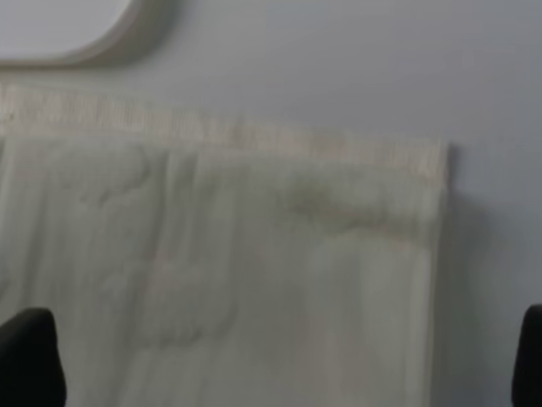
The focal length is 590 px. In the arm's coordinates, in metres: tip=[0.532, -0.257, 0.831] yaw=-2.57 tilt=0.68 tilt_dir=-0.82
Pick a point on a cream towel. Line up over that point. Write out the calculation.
Cream towel: pixel (219, 263)
Going straight down, the gripper lands at: (303, 331)
Gap right in the image ≈ -0.030 m
Gap up in the image ≈ 0.024 m
Image right, in the arm's axes = (cos(yaw), sin(yaw)) = (cos(-2.57), sin(-2.57)) = (-0.841, -0.541)
Image up, in the arm's axes = (-sin(yaw), cos(yaw)) = (0.541, -0.841)
Move = gap right × image right + gap up × image up = -0.030 × (-0.841, -0.541) + 0.024 × (0.541, -0.841) = (0.038, -0.004) m
New position = tip + move = (0.532, -0.257) + (0.038, -0.004) = (0.570, -0.261) m
Distance to move = √(0.038² + (-0.004)²) = 0.038 m
Lined up before moving (within 0.02 m)? 0.038 ≥ 0.02, so no
